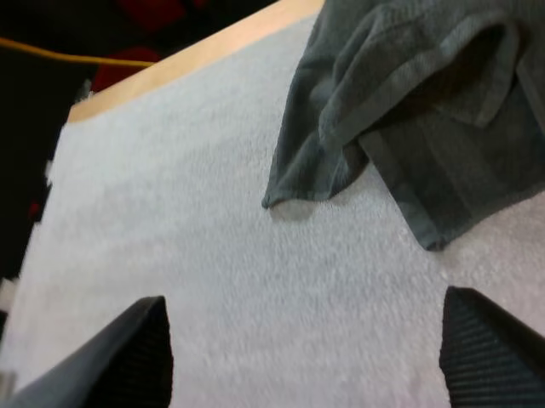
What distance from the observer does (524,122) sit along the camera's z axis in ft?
1.289

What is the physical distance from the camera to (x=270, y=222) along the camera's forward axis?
541mm

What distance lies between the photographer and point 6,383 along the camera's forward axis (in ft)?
2.349

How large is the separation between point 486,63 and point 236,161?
1.009 feet

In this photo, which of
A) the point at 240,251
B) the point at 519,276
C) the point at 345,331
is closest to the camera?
the point at 519,276

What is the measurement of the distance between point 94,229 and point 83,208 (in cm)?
6.2

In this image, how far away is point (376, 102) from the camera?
1.298 feet

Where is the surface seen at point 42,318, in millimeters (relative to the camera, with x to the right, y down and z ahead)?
(-331, 149, 733)

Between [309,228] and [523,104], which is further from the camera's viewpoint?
[309,228]

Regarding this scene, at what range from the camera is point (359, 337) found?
0.425 metres

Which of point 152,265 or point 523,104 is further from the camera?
point 152,265

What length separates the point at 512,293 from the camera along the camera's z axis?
368 mm

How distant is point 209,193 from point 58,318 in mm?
286

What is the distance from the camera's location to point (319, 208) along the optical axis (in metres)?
0.507

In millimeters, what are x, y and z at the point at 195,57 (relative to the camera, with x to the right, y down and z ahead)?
(-123, -229, 771)

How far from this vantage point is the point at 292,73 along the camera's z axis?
0.617 metres

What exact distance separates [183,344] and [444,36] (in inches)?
15.15

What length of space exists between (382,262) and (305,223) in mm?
98

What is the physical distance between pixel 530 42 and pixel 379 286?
0.218m

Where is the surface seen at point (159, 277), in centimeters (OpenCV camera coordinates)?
(-14.1, 7.8, 61.4)

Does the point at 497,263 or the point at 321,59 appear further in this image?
the point at 321,59

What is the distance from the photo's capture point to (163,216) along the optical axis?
660 millimetres

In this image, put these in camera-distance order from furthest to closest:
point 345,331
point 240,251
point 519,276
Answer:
point 240,251 → point 345,331 → point 519,276
